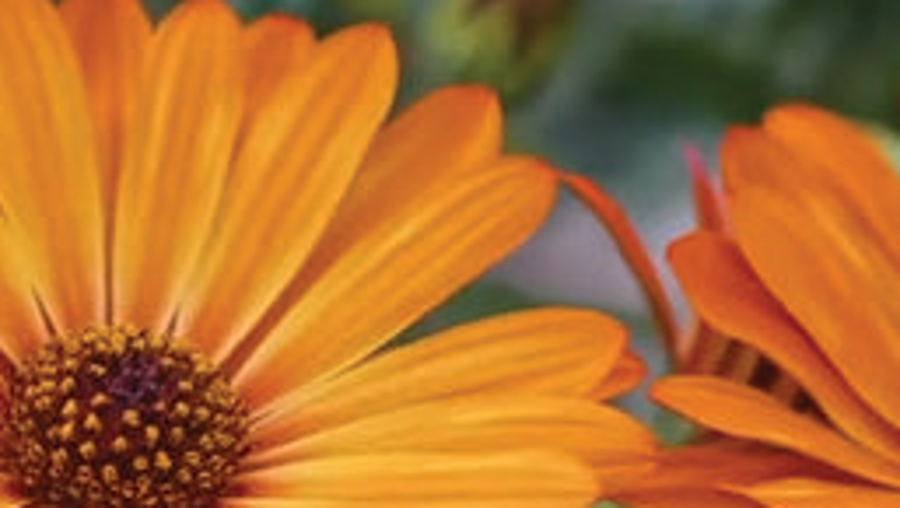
| direct distance the yellow stamen cluster seen at (124,425)–the point at (15,401) | 8 millimetres |
| measured depth of the yellow stamen cluster seen at (124,425) | 281 millimetres |
| estimated 3D distance, the point at (544,436) to the point at (852,180) | 31 millimetres |
| depth reading for the point at (544,436) | 274 millimetres |
| depth of the point at (15,401) | 284 millimetres |
| distance from camera to the point at (218,211) | 293 millimetres |
